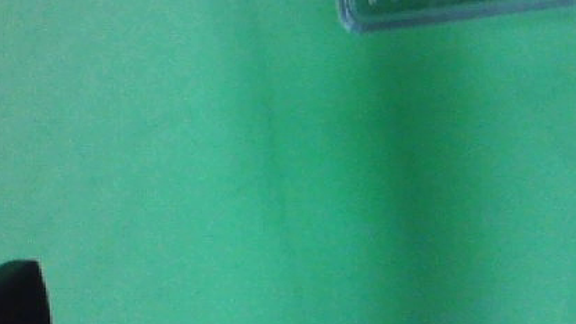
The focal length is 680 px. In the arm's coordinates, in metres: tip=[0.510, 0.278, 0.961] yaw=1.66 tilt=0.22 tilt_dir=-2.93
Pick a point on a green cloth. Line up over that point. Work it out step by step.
Green cloth: at (276, 209)
Where the gripper would land: (325, 122)
Gap right in the picture ≈ -0.024 m
Gap up in the picture ≈ -0.046 m
Picture right, in the arm's axes = (cos(yaw), sin(yaw)) = (cos(1.66), sin(1.66)) = (-0.089, 0.996)
Picture up, in the arm's axes = (-sin(yaw), cos(yaw)) = (-0.996, -0.089)
Move = gap right × picture right + gap up × picture up = -0.024 × (-0.089, 0.996) + (-0.046) × (-0.996, -0.089) = (0.048, -0.020) m
Goal = tip + move = (0.510, 0.278) + (0.048, -0.020) = (0.558, 0.258) m
Length of the move = √(0.048² + (-0.020)²) = 0.052 m
Lined up before the move (within 0.02 m)? 0.052 ≥ 0.02, so no
